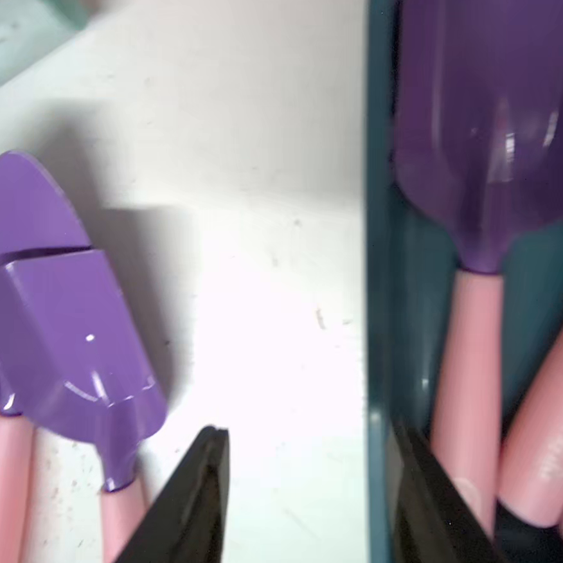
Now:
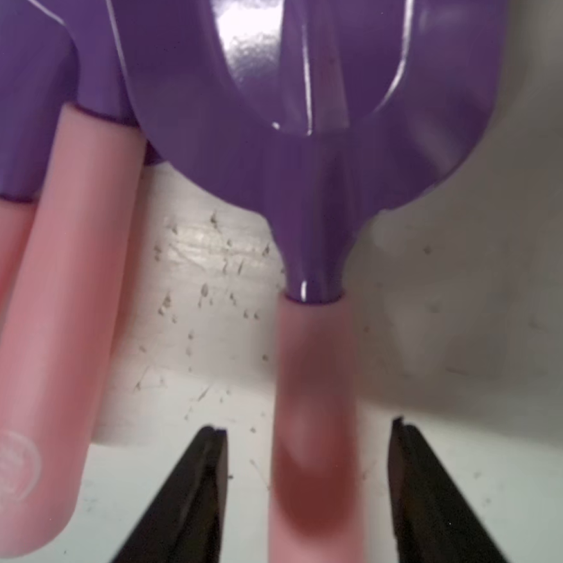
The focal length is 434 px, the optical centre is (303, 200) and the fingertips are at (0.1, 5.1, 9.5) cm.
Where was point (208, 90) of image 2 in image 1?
[59, 395]
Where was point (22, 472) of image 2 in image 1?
out of view
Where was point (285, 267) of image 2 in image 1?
[102, 472]
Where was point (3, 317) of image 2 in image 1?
out of view
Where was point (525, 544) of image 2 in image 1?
out of view
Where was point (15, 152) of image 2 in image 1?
out of view
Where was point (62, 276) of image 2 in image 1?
out of view
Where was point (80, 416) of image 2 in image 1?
out of view
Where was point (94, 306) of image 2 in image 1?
[10, 505]
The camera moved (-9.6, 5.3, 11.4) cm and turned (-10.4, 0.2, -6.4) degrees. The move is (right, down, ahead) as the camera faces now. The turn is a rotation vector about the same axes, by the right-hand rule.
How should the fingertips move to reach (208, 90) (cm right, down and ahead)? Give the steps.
In image 1: (59, 395)
Lens distortion: small, but non-square pixels can throw off triangulation
Estimated depth ≈ 8.8 cm
Right of the camera = (x − centre x) × depth ÷ focal length = (208 − 303) × 8.8 ÷ 434 = -1.9 cm
Down from the camera = (y − centre y) × depth ÷ focal length = (90 − 200) × 8.8 ÷ 434 = -2.2 cm
From the fingertips = (right, down, depth) − fingertips = (-1.9, -2.2, 8.8) − (0.1, 5.1, 9.5) = (-2.0, -7.3, -0.7) cm
Between the fingers? no
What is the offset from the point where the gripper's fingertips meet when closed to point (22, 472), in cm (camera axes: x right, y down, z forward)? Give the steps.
In image 1: out of view, so can't triangulate
Estimated depth ≈ 9.9 cm
Right of the camera ≈ -6.5 cm
Down from the camera ≈ 5.8 cm
From the fingertips = (right, down, depth) − fingertips = (-6.5, 5.8, 9.9) − (0.1, 5.1, 9.5) = (-6.6, 0.7, 0.4) cm
Between the fingers? no
